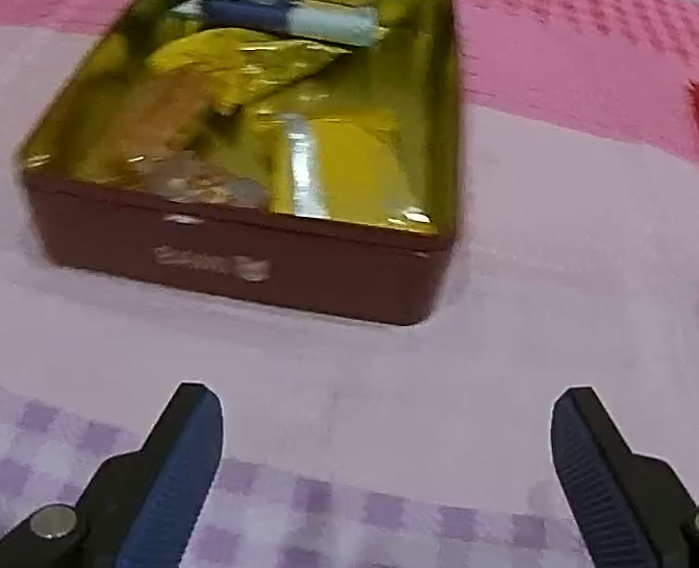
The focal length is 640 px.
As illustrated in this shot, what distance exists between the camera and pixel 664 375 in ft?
0.861

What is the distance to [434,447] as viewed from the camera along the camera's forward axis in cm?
23.2

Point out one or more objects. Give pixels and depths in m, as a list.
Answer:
- maroon tin [249, 260]: 0.242 m

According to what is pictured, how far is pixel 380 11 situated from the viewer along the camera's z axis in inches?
15.39

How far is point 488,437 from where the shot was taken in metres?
0.237

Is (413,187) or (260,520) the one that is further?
(413,187)

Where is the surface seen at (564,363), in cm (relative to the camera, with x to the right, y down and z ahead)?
(9.1, 3.5, 26.1)

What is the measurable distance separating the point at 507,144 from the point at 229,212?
0.188 m

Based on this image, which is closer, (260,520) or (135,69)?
(260,520)

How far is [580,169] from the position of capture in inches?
13.52

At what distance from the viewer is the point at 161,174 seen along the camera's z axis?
0.267 m

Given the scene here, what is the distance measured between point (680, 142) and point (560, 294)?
0.589 ft

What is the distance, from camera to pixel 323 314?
0.263 meters

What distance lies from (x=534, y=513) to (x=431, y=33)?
298 millimetres

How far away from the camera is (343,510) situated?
21.2 cm

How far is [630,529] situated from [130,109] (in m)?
0.287

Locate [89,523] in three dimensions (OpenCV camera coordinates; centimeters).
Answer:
(-3.4, 3.2, 7.5)

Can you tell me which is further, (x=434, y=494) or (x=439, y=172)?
(x=439, y=172)
